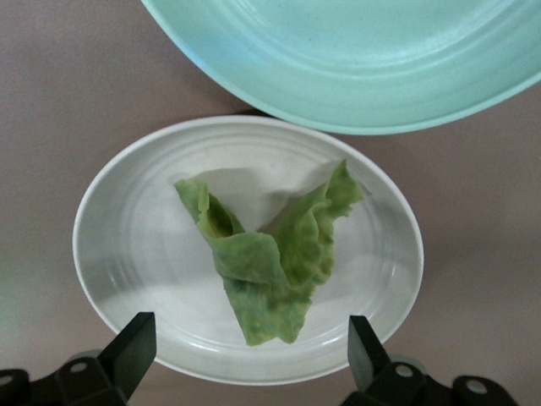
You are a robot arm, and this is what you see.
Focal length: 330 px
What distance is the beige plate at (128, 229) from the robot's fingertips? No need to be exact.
Distance is 9 centimeters.
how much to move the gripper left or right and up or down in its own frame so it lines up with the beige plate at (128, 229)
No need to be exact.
It's 7 centimeters left and 5 centimeters up in the gripper's frame.
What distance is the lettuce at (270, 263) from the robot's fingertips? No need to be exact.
Distance is 4 centimeters.
